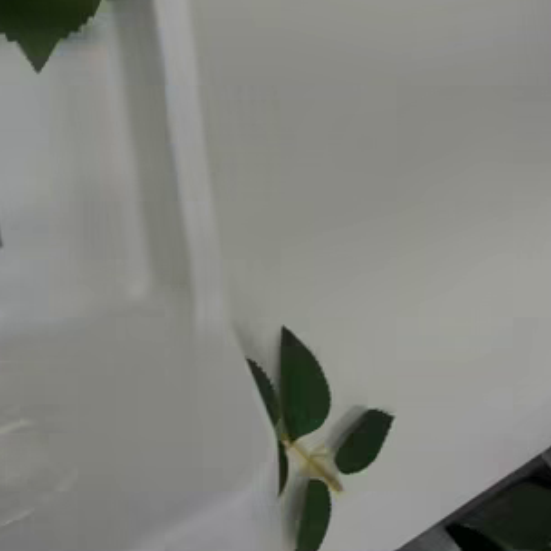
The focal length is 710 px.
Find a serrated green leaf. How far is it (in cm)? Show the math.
Location: (365, 441)
Edge pixels: (345, 472), (382, 411)
Span in the image = √((382 - 345)² + (472 - 411)²) = 71 px
True span ≈ 3.7 cm
Distance = focal length × true span / span in the image = 710 × 3.7 / 71 = 37.0 cm
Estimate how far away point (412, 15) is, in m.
0.341
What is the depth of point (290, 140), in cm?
31.7
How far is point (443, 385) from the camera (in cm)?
41.0
